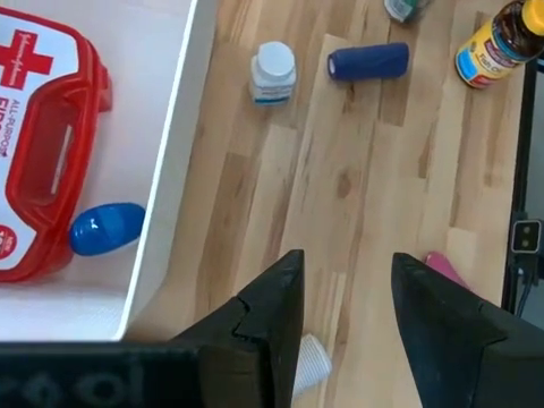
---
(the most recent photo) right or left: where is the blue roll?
right
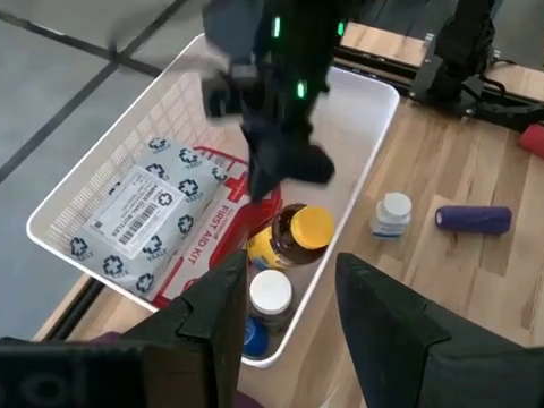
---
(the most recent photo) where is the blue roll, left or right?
right
